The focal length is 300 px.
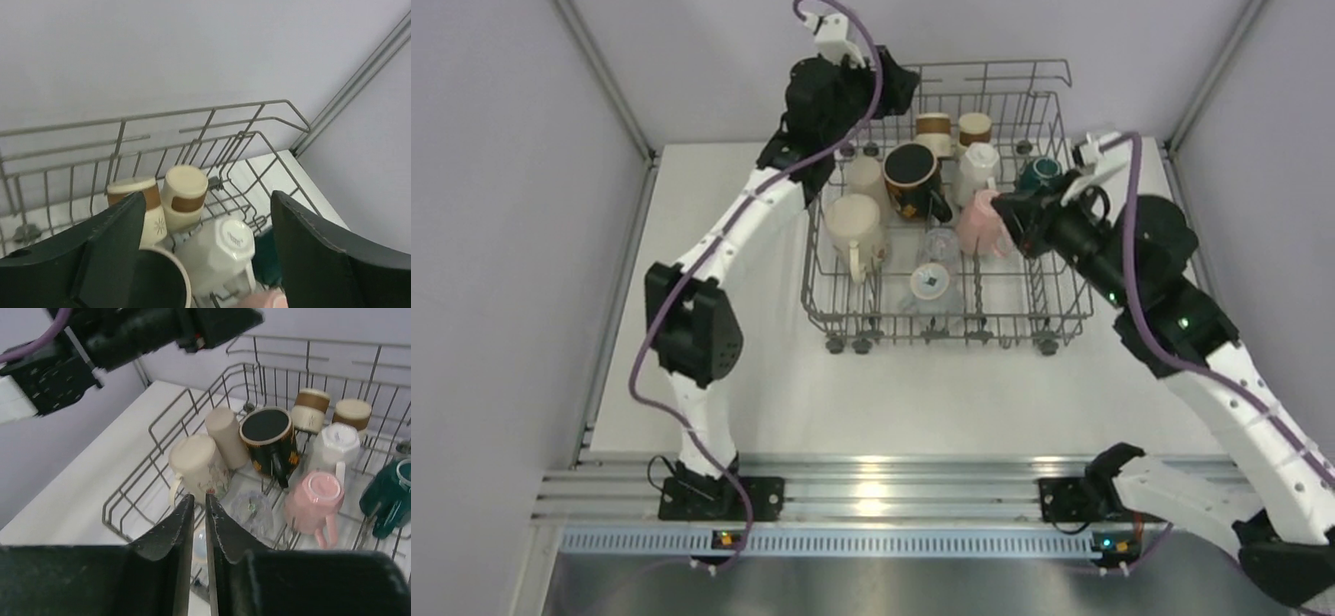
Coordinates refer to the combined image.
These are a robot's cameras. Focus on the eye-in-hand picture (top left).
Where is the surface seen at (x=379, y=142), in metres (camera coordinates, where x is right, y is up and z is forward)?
(0.396, 0.025, 0.667)

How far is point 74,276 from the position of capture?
0.244 ft

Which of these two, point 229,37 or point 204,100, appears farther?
point 204,100

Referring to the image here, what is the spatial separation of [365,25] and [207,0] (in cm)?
35.6

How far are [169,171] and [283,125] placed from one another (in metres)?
0.36

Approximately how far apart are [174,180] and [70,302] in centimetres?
35.7

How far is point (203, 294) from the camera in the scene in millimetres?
412

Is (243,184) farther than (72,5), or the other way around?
(243,184)

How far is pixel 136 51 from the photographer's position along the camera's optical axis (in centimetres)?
33.3

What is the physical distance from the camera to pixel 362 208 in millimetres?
720

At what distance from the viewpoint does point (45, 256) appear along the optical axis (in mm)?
70

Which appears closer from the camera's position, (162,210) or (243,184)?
(162,210)

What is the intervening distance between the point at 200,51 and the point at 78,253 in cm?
34.4

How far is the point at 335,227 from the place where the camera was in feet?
0.31

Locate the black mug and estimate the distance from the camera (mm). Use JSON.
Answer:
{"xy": [148, 297], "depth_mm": 295}

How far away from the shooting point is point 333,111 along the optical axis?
28.63 inches

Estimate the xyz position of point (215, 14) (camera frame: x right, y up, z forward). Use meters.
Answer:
(0.012, 0.163, 0.347)

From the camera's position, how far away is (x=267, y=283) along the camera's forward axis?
0.45m
